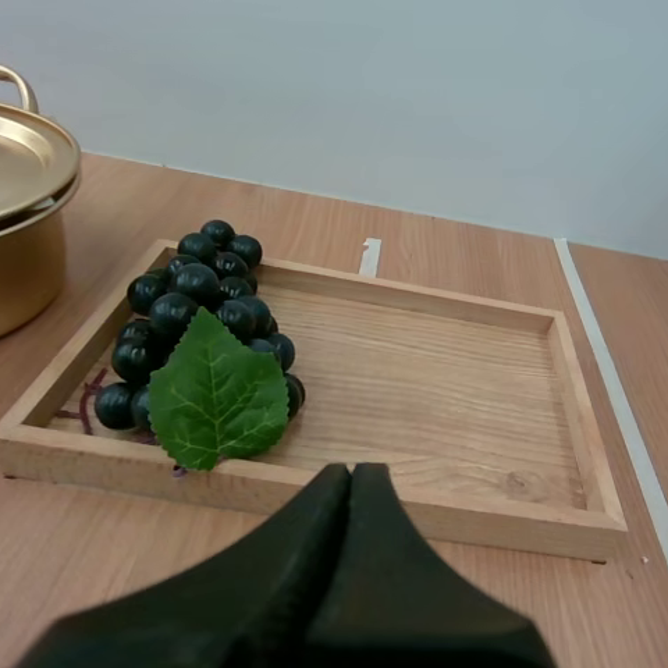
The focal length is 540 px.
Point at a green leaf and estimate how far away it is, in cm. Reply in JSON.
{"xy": [220, 400], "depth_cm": 21.4}
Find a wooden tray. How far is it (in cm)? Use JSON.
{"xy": [451, 388], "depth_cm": 30.1}
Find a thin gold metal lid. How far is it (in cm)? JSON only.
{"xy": [21, 153], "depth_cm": 28.5}
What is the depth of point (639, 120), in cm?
42.2
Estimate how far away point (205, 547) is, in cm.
21.5
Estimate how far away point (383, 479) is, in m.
0.109
